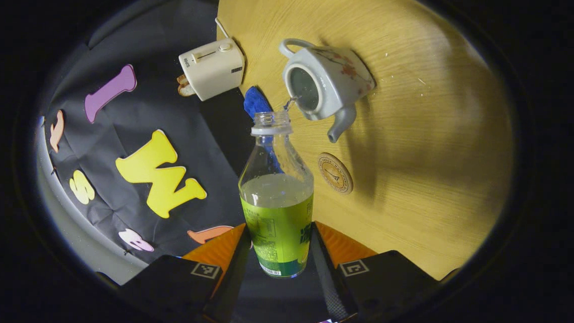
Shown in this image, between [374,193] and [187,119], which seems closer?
[374,193]

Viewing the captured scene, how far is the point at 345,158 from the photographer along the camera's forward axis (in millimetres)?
237

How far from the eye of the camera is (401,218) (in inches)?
7.03

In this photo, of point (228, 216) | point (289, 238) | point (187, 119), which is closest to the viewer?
point (289, 238)

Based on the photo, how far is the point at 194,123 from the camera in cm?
47.4

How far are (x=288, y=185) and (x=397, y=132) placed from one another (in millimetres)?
122

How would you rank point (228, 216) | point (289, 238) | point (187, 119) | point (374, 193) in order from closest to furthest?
point (289, 238), point (374, 193), point (187, 119), point (228, 216)

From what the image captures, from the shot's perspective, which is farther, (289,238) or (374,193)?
(374,193)

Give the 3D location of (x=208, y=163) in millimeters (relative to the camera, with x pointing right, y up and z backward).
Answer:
(-285, -8, -534)

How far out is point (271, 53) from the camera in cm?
22.8

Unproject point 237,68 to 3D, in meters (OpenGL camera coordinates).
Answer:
(-0.114, 0.251, -0.308)

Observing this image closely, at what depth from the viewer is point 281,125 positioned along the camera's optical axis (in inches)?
4.09

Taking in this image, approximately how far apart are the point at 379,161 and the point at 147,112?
0.68 meters

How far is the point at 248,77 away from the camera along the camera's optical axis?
0.40 meters

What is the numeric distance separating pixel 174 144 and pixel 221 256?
544 millimetres

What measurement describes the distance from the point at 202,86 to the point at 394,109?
39.0cm

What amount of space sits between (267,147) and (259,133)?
12 millimetres

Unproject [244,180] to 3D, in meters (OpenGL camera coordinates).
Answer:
(-0.029, -0.015, -0.107)

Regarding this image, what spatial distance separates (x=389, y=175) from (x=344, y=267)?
15.1 centimetres

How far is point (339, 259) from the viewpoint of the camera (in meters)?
0.08

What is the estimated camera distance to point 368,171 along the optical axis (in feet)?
0.67

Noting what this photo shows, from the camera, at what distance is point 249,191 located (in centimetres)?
10.2

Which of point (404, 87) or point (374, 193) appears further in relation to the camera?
point (374, 193)
